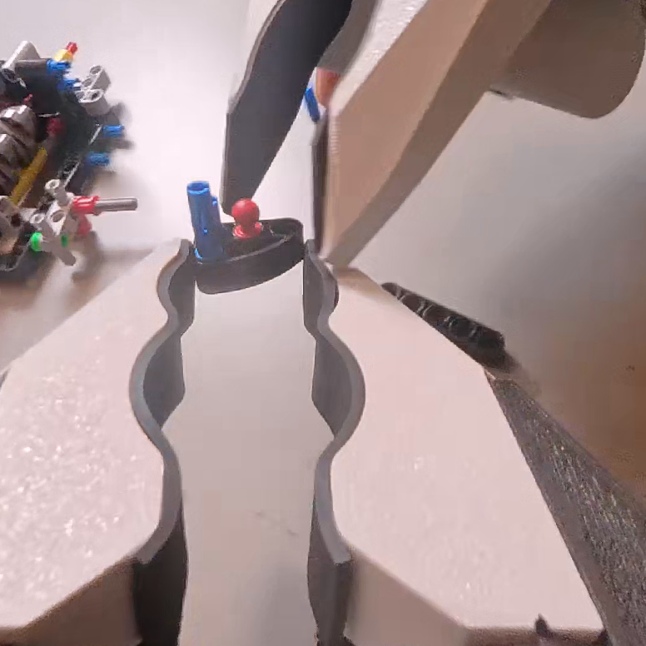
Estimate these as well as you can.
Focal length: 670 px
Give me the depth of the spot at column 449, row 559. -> Approximately 7.3 cm.
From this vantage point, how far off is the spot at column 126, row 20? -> Approximately 31.7 cm.
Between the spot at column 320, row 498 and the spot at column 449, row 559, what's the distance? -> Approximately 1.5 cm.
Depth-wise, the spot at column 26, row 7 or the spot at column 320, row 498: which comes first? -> The spot at column 320, row 498.
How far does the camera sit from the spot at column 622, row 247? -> Approximately 19.9 cm.
